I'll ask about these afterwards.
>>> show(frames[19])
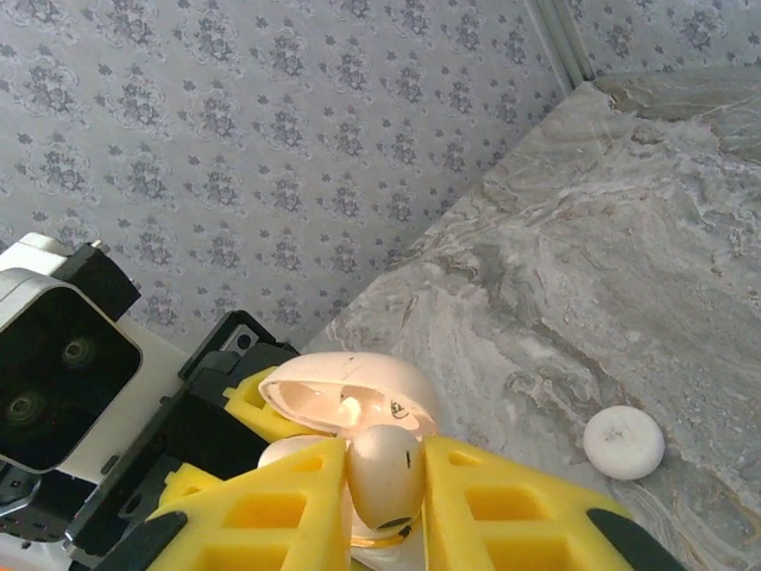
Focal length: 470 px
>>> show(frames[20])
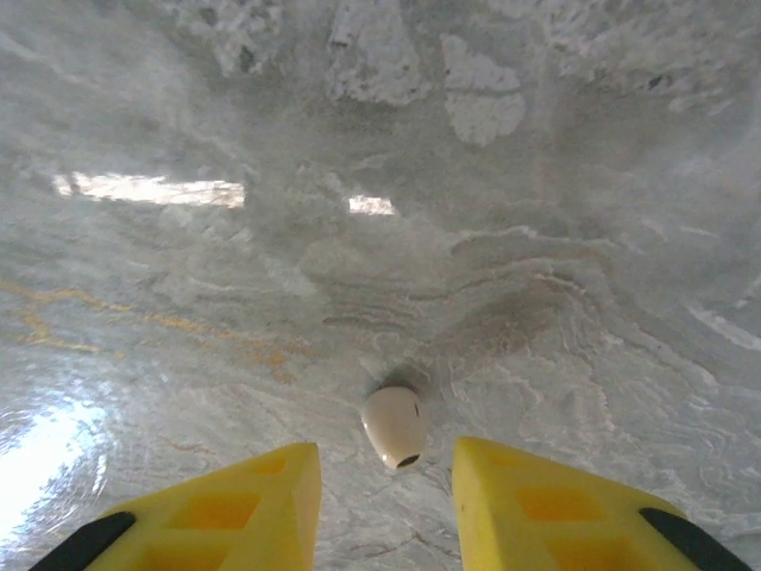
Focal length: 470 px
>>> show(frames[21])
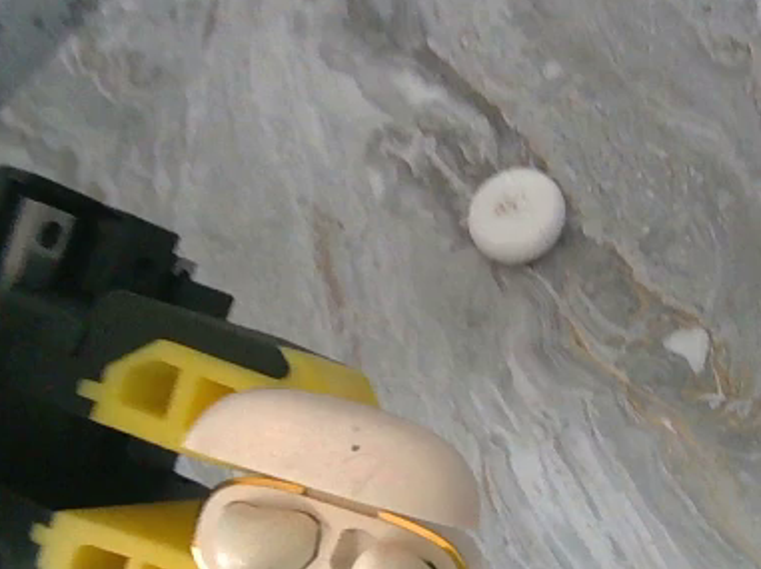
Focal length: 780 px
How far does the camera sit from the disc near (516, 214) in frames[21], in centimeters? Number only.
38.4
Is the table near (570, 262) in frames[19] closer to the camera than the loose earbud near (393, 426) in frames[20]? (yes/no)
No.
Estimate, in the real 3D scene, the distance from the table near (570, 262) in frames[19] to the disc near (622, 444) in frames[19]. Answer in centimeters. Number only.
21.2
